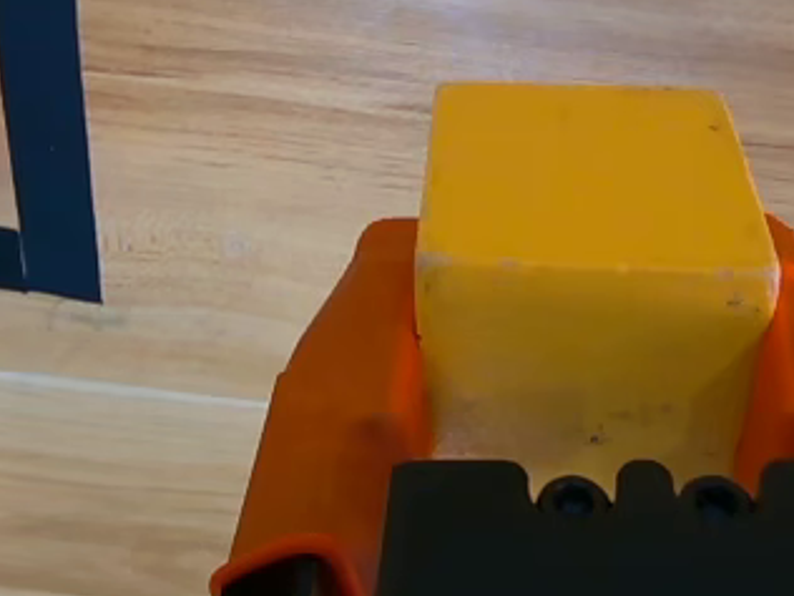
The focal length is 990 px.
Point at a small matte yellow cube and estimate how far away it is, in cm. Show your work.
Position in the image: (596, 265)
Opposite edges: (418, 286), (777, 286)
Size in pixels = 777 − 418 = 359 px
Physical size ≈ 4.2 cm
Depth = focal length × physical size / size in pixels = 990 × 4.2 / 359 = 11.6 cm
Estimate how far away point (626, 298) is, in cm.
11.4
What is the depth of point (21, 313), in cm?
26.5
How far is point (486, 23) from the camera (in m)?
0.223
